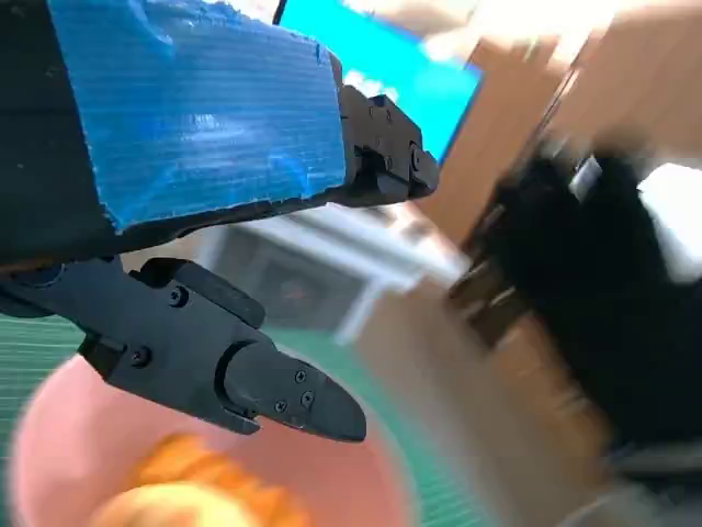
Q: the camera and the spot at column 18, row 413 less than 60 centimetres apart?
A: yes
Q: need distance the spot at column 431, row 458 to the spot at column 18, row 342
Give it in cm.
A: 41.3 centimetres
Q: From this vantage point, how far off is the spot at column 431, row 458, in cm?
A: 48.1 centimetres
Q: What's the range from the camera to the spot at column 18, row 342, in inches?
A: 13.2 inches
